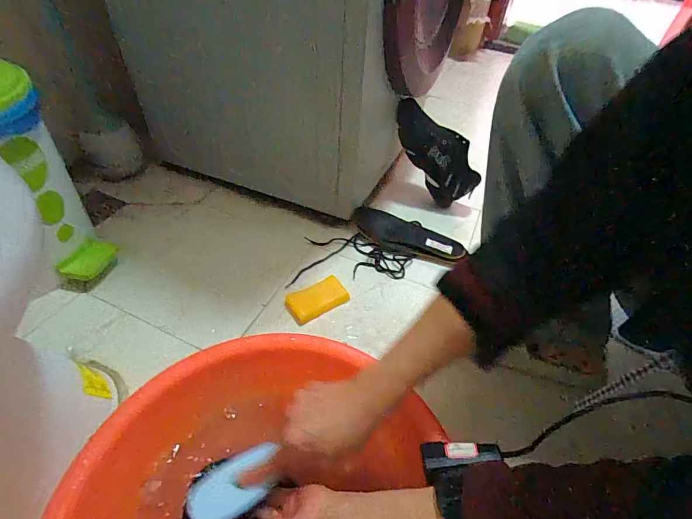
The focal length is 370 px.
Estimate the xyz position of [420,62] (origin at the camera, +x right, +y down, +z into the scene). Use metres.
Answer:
(0.151, -0.400, 0.756)

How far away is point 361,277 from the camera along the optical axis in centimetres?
71.2

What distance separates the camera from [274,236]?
2.606ft

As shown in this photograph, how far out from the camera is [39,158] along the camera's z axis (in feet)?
1.92

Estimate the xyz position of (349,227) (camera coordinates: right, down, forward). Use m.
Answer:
(0.008, -0.068, 0.791)

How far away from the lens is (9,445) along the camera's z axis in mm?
471

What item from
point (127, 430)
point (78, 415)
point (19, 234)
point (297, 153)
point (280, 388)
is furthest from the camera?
point (297, 153)

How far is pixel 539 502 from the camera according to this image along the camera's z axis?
0.960 ft

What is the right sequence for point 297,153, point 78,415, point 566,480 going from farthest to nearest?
1. point 297,153
2. point 78,415
3. point 566,480

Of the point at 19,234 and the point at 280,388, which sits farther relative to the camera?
the point at 19,234

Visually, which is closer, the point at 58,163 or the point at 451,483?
the point at 451,483

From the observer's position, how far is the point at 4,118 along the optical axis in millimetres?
533

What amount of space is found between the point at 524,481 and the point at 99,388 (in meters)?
0.52

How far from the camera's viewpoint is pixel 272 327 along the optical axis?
2.050 feet

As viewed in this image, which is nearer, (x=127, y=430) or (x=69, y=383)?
(x=127, y=430)

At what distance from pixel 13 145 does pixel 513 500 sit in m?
0.77

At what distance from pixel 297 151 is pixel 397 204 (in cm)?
26.6

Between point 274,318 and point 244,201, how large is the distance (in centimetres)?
31.4

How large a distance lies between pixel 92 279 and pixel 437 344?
623 millimetres

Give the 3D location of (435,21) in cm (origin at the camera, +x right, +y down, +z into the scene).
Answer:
(17.1, -45.4, 70.9)

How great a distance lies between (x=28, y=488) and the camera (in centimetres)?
46.3

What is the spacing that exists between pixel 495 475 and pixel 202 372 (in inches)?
12.43

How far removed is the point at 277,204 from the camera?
33.43 inches
